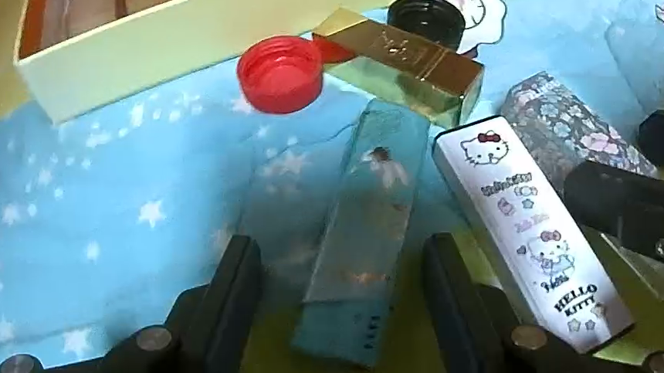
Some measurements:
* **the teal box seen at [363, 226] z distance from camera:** 122 millimetres
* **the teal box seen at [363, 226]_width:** 21 millimetres
